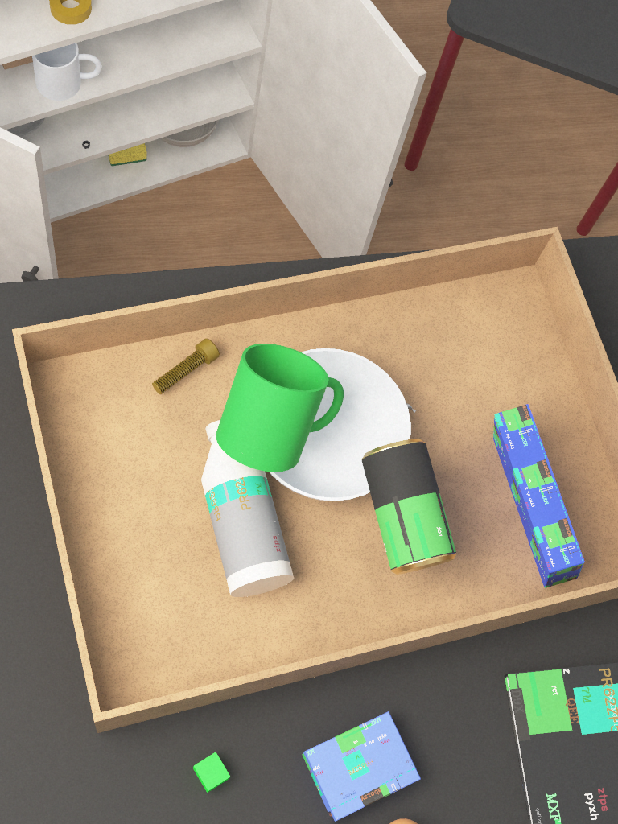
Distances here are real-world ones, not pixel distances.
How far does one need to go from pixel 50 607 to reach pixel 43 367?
259mm

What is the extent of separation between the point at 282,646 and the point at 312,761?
0.12 metres

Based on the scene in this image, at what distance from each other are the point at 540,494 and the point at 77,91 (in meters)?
1.25

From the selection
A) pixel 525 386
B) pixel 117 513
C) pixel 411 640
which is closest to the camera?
pixel 411 640

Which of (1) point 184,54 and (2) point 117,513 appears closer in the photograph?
(2) point 117,513

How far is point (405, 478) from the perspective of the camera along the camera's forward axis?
46.88 inches

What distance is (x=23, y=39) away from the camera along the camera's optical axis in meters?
1.94

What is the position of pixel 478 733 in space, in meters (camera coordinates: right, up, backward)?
(0.168, -0.319, -1.225)

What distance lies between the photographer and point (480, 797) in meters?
1.20

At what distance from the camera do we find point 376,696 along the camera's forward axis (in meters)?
1.23

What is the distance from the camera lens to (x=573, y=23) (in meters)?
2.16

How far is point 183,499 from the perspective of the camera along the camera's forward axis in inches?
50.21

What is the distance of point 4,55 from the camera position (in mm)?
1922

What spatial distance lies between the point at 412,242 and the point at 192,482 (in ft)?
4.33

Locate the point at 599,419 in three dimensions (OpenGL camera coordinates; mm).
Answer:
(317, -8, -1349)

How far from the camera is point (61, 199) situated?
2.42m

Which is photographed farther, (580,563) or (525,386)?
(525,386)
